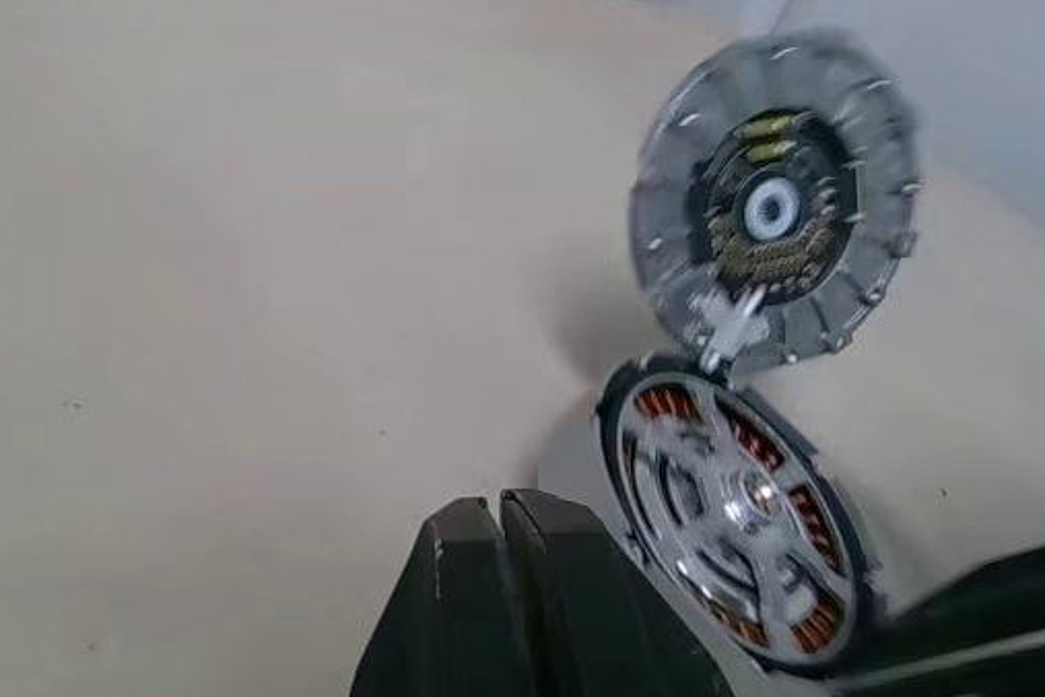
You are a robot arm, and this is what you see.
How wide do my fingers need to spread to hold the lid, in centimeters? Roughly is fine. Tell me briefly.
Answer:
7 centimeters or so.
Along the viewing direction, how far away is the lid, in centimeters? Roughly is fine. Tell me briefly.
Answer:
Somewhere near 22 centimeters.
